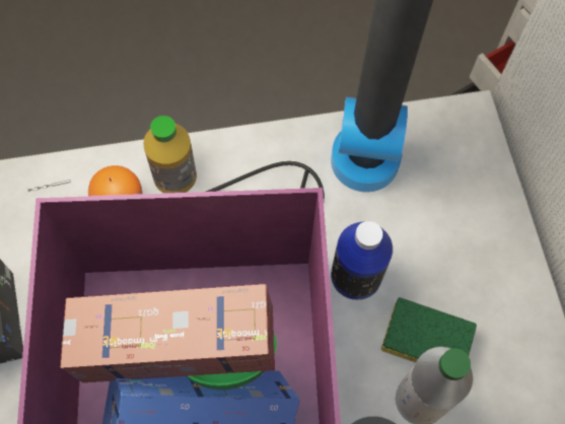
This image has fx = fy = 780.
the spot at (425, 97) / the sponge at (424, 331) distance: 125 centimetres
the spot at (76, 292) / the spot at (438, 351) distance: 44 centimetres
the spot at (0, 174) / the spot at (348, 124) distance: 48 centimetres
the spot at (525, 45) / the spot at (199, 124) distance: 116 centimetres
depth of the spot at (199, 124): 206 centimetres
deeper object, the spot at (438, 351) vs the spot at (0, 174): the spot at (0, 174)
deeper object, the sponge at (424, 331) vs the spot at (425, 97): the spot at (425, 97)
range to the spot at (76, 292): 96 centimetres
